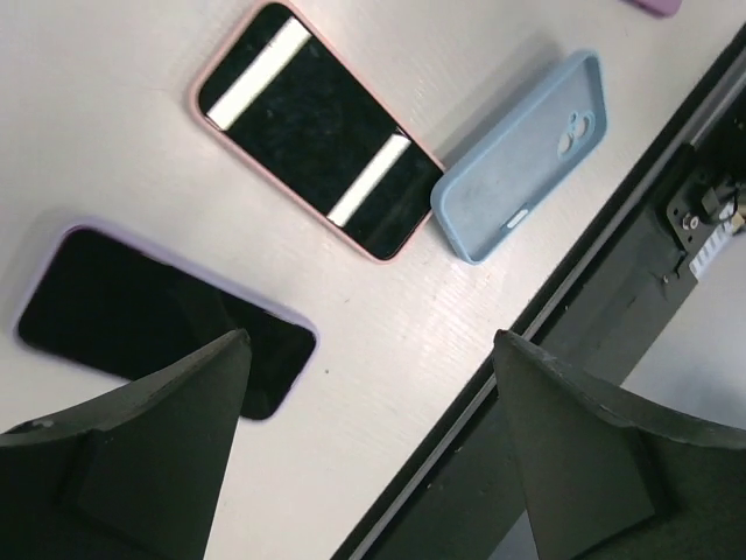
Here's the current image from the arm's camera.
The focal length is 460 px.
(1) To push the pink-edged phone at (281, 99) closer to the lilac-edged phone at (118, 306), which way in the camera image should the gripper shove it, right or left?
Solution: Left.
(2) If the screen darkens row by row starting at the top, which of the lilac-edged phone at (118, 306) or the pink-edged phone at (281, 99) goes dark first?
Solution: The pink-edged phone.
(3) Reading the objects left to right like words in a sentence, does the pink-edged phone at (281, 99) come before or after the lilac-edged phone at (118, 306)?
Solution: After.
